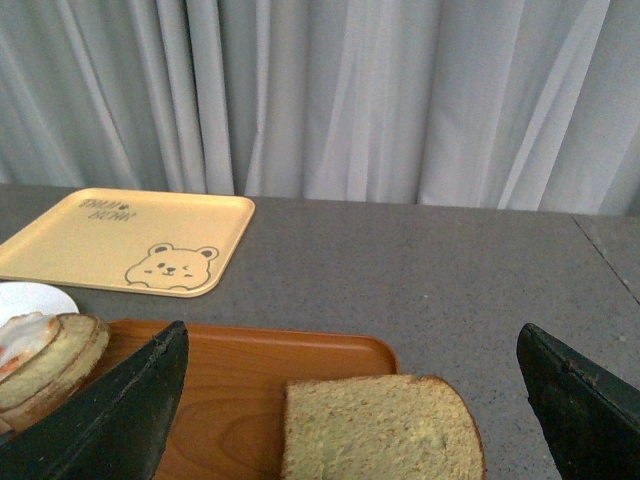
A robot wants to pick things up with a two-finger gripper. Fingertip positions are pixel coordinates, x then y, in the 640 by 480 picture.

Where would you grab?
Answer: [[292, 351], [302, 328]]

